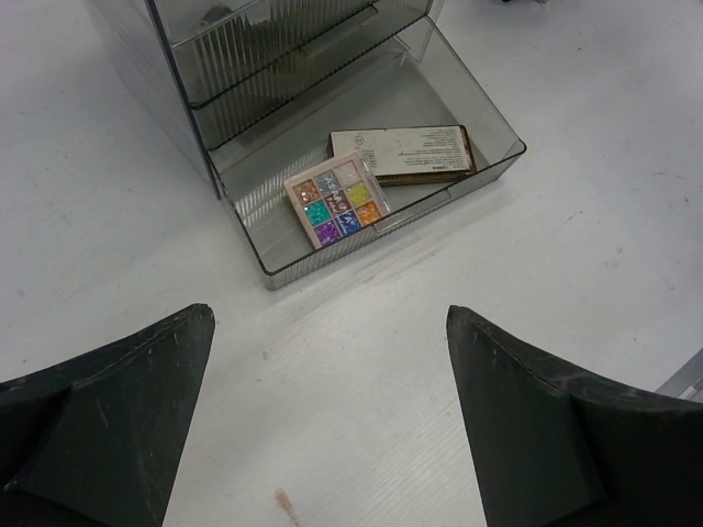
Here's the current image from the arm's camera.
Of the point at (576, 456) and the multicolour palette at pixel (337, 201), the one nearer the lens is the point at (576, 456).
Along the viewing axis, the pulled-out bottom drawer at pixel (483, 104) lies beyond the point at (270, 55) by 0.093 m.
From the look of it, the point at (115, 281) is 0.334 m from the camera.
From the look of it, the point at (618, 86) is 0.455 m from the camera.
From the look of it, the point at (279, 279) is 0.327 m from the camera.
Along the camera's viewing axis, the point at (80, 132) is 0.370 m out.
